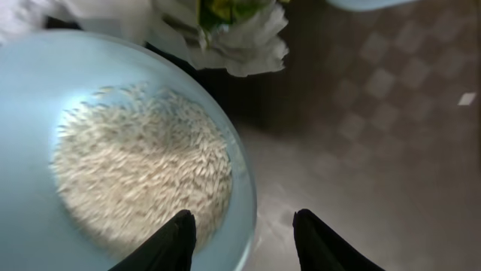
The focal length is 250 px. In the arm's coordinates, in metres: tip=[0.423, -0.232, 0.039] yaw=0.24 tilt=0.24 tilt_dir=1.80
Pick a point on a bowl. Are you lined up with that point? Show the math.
Bowl: pixel (58, 64)
Going straight down, the gripper lands at: (239, 204)
Offset right in the picture ≈ -0.070 m
Offset up in the picture ≈ 0.059 m
Picture right, in the arm's axes = (cos(yaw), sin(yaw)) = (cos(0.24), sin(0.24)) = (0.971, 0.238)
Picture up, in the arm's axes = (-sin(yaw), cos(yaw)) = (-0.238, 0.971)
Move = offset right · picture right + offset up · picture up = -0.070 · (0.971, 0.238) + 0.059 · (-0.238, 0.971) = (-0.082, 0.041) m
New position = tip + move = (0.423, -0.232) + (-0.082, 0.041) = (0.341, -0.191) m
Distance to move = √((-0.082)² + 0.041²) = 0.092 m
Lined up (within 0.02 m)? 0.092 ≥ 0.02, so no
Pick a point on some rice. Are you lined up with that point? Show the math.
Rice: pixel (140, 164)
Going straight down, the gripper lands at: (239, 204)
Offset right in the picture ≈ -0.049 m
Offset up in the picture ≈ 0.013 m
Picture right, in the arm's axes = (cos(yaw), sin(yaw)) = (cos(0.24), sin(0.24)) = (0.971, 0.238)
Picture up, in the arm's axes = (-sin(yaw), cos(yaw)) = (-0.238, 0.971)
Move = offset right · picture right + offset up · picture up = -0.049 · (0.971, 0.238) + 0.013 · (-0.238, 0.971) = (-0.051, 0.001) m
New position = tip + move = (0.423, -0.232) + (-0.051, 0.001) = (0.372, -0.231) m
Distance to move = √((-0.051)² + 0.001²) = 0.051 m
Lined up (within 0.02 m)? 0.051 ≥ 0.02, so no
